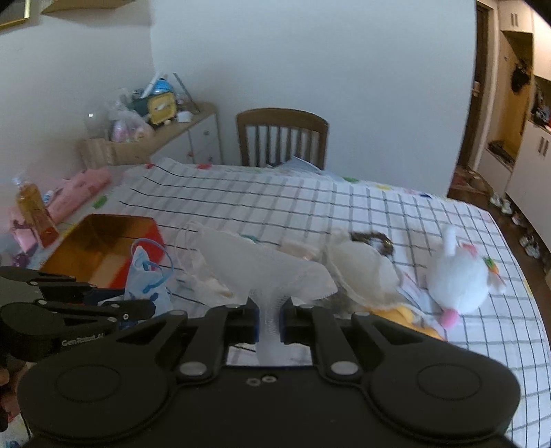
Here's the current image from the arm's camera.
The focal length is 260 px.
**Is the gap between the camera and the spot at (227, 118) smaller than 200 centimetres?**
Yes

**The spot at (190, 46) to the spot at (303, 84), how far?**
Roughly 60.0 centimetres

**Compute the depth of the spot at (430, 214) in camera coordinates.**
Roughly 47.8 centimetres

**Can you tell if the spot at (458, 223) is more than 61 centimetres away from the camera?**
No

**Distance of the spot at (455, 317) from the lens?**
Roughly 26.1 centimetres

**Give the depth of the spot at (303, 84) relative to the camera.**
Roughly 102.7 centimetres

